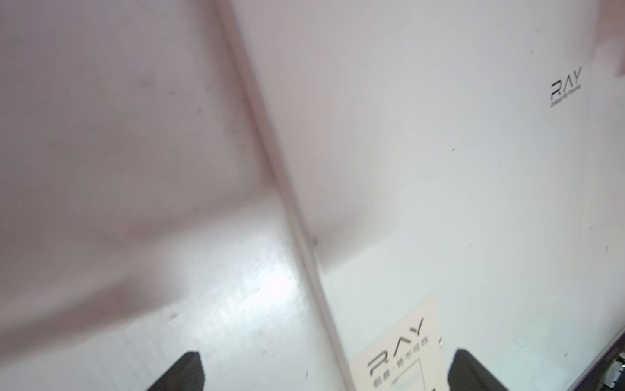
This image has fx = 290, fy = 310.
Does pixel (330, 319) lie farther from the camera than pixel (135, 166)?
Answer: yes
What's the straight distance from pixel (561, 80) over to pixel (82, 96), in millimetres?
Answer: Estimated: 246 mm.
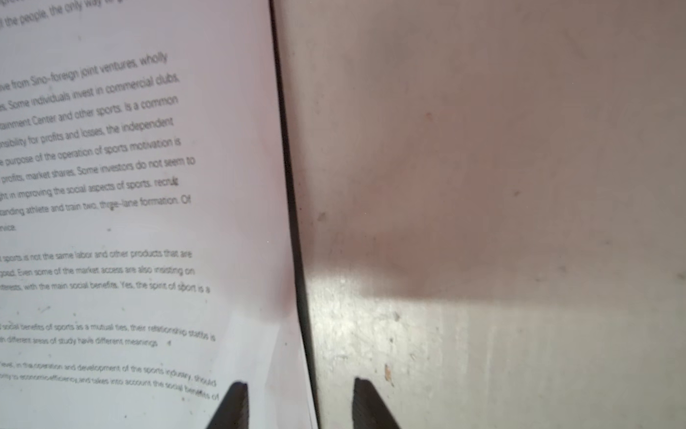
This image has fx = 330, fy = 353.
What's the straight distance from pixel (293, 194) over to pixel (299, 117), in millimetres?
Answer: Estimated: 24 mm.
